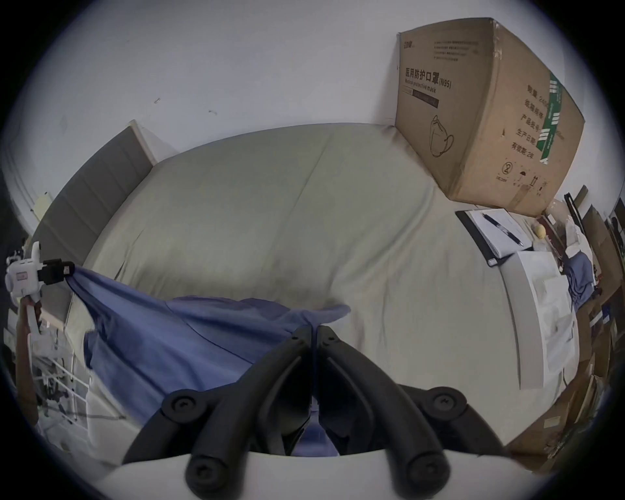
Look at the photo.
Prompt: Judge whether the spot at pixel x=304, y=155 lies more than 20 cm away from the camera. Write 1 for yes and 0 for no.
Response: 1

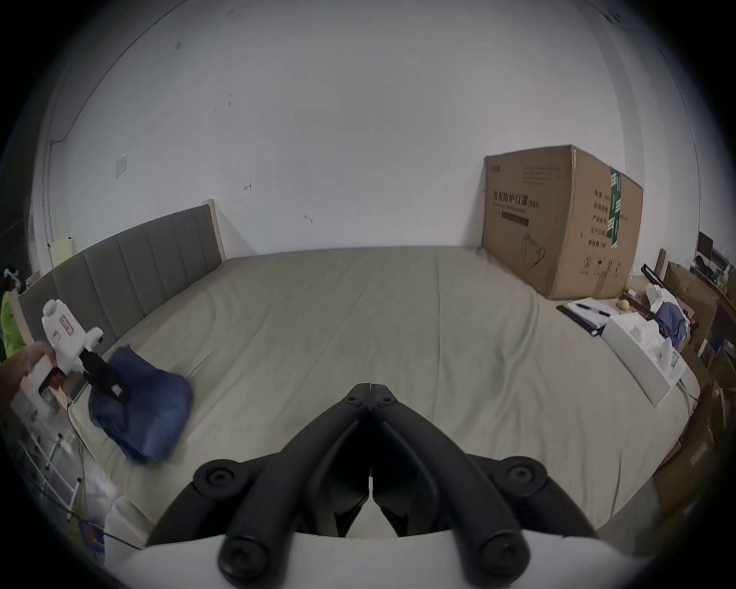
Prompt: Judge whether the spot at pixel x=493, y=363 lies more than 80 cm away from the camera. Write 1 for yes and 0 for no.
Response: 0

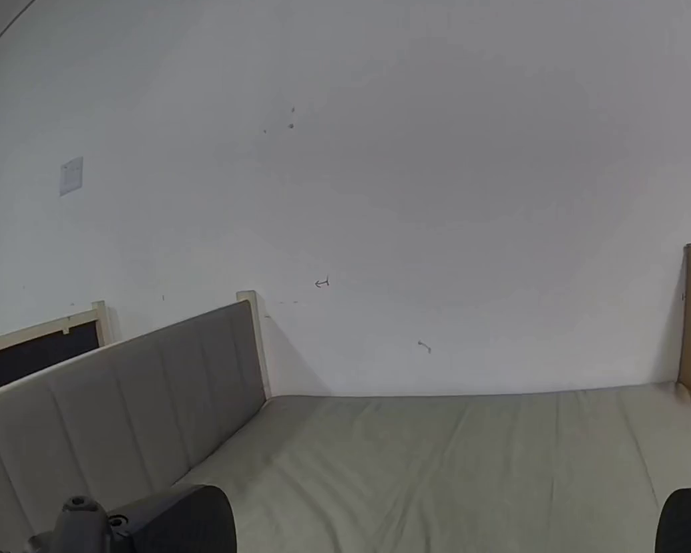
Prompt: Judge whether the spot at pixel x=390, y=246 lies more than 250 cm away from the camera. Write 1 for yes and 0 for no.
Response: 0

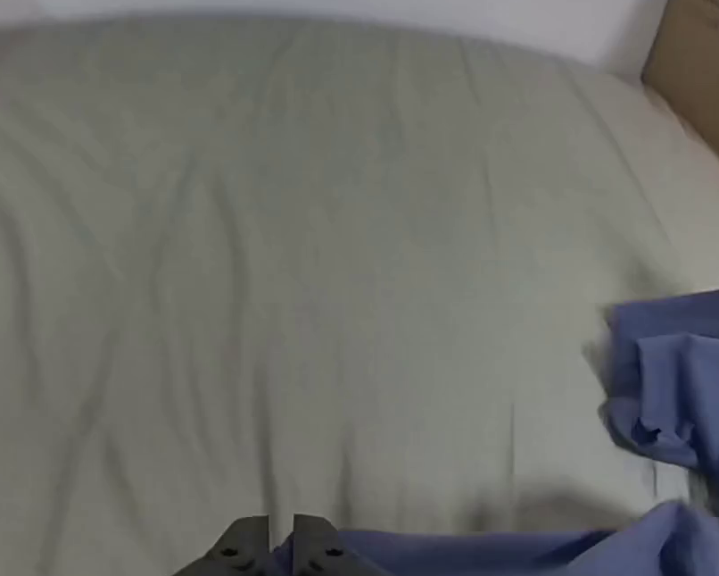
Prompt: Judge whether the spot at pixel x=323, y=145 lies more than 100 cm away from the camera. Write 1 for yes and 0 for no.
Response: 0

